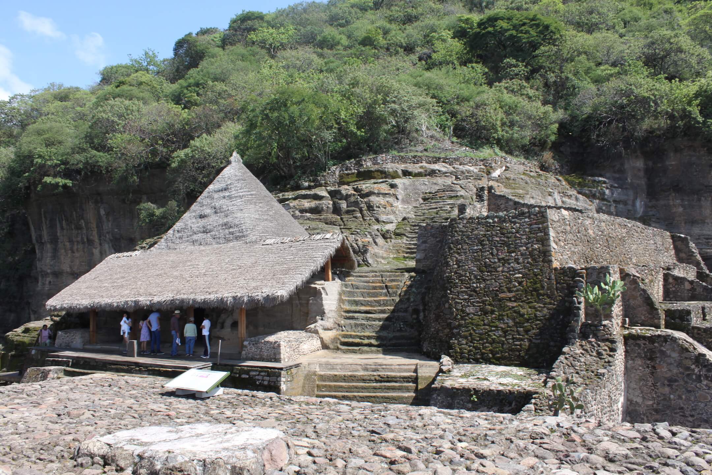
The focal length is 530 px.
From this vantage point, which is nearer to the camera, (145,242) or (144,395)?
(144,395)

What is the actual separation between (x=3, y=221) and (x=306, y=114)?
881 inches

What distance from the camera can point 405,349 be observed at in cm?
1073

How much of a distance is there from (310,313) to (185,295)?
2.63 metres

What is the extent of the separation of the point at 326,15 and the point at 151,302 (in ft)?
163

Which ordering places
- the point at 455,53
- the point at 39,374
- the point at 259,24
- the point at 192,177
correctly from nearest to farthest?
1. the point at 39,374
2. the point at 192,177
3. the point at 455,53
4. the point at 259,24

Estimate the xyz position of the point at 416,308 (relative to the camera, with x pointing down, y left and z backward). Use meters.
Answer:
(1.56, -1.32, -11.50)

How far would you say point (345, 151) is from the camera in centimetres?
2380

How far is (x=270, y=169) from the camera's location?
24.3 metres

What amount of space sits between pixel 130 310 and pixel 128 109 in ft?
71.9

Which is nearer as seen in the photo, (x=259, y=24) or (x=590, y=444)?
(x=590, y=444)

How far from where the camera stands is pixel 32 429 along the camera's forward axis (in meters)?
6.20

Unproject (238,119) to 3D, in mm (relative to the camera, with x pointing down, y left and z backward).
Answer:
(-6663, 6663, -29734)

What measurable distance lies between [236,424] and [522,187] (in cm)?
1623

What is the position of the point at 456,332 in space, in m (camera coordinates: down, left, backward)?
(1.75, -1.86, -9.72)

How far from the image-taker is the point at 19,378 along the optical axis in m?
13.1

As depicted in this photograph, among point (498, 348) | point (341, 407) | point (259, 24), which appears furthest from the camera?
point (259, 24)

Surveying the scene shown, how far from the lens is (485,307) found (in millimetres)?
9633

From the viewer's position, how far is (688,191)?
21.6 meters

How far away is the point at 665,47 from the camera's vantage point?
2694 cm

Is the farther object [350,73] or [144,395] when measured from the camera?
[350,73]

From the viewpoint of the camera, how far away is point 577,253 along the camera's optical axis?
1028 cm

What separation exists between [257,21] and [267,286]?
50131 millimetres
